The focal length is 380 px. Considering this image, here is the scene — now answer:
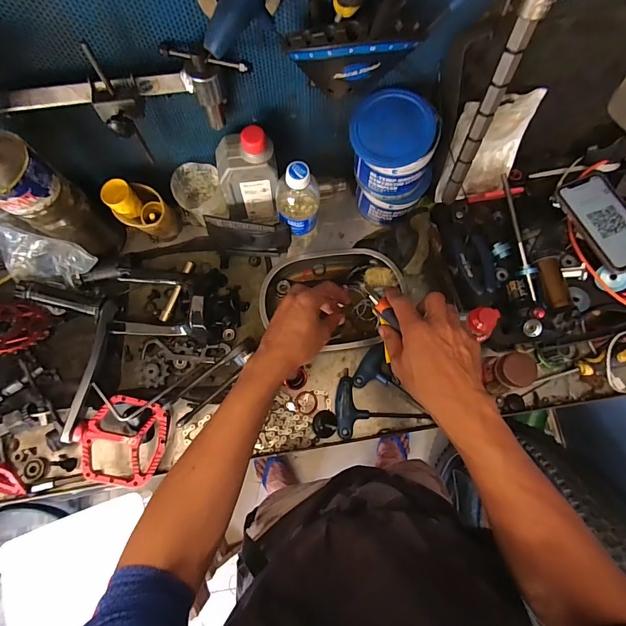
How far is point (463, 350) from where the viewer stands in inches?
15.38

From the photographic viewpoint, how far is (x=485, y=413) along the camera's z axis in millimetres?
364

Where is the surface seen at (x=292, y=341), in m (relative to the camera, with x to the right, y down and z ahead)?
(-0.024, 0.033, 0.440)

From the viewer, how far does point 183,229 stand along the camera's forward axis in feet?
2.053

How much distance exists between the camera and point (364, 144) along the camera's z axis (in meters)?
0.470

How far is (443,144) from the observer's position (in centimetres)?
50.8

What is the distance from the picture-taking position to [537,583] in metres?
0.343

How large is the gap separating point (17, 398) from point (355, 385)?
49.4 centimetres

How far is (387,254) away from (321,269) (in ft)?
0.352

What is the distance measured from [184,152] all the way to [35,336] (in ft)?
1.135

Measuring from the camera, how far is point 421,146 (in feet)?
1.514

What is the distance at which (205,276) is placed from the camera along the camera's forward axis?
60.2cm

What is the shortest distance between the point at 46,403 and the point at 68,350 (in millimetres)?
89

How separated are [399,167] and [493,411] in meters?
0.302

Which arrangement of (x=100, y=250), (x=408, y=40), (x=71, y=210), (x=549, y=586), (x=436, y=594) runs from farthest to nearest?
1. (x=100, y=250)
2. (x=71, y=210)
3. (x=408, y=40)
4. (x=549, y=586)
5. (x=436, y=594)

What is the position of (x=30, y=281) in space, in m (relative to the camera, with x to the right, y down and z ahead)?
(-0.411, -0.046, 0.552)

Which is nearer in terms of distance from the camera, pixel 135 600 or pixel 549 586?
pixel 135 600

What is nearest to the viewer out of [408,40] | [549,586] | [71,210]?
[549,586]

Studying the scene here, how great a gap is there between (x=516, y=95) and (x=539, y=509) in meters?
0.463

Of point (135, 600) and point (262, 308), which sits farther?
point (262, 308)

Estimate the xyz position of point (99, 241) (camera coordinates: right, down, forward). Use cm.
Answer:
(-32.7, -11.0, 58.3)

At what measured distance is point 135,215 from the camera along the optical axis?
550 mm

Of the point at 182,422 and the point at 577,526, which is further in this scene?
the point at 182,422
